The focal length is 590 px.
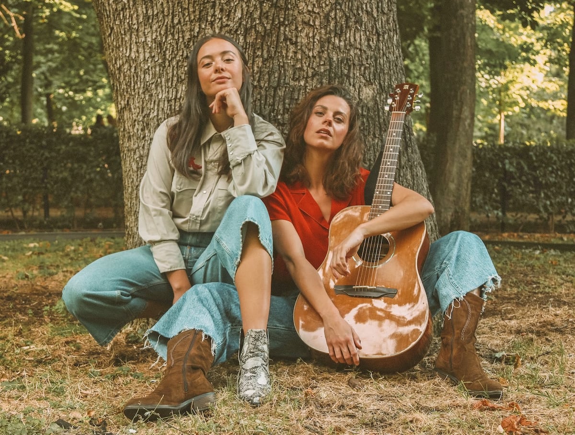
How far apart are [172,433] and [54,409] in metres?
0.65

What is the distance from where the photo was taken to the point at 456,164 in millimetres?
8055

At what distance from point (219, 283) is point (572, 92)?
36.6ft

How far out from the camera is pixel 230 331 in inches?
124

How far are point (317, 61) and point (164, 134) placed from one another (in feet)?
3.89

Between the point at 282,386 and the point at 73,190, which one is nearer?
the point at 282,386

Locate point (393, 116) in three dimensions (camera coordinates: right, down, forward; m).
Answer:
(0.67, -0.65, 3.79)

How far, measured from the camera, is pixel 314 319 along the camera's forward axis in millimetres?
3186

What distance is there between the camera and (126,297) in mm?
3279

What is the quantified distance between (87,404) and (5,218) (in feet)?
28.2

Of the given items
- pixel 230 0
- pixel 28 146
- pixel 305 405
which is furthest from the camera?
pixel 28 146

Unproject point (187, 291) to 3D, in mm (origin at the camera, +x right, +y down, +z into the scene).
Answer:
(-522, 387, 3084)

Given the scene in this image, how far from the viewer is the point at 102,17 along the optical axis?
4.31 m

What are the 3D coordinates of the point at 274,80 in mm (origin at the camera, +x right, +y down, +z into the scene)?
(-86, -923, 4004)

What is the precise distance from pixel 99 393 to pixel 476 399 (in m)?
1.84

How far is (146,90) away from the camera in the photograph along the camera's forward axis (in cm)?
414

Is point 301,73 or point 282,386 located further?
point 301,73

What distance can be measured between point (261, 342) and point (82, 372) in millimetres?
1118

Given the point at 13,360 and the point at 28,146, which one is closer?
the point at 13,360

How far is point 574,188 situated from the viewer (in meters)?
10.5

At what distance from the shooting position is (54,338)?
402cm

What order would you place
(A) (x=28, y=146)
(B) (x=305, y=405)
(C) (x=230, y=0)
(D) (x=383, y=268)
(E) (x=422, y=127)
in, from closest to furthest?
(B) (x=305, y=405)
(D) (x=383, y=268)
(C) (x=230, y=0)
(A) (x=28, y=146)
(E) (x=422, y=127)

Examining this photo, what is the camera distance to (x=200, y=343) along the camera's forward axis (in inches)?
114
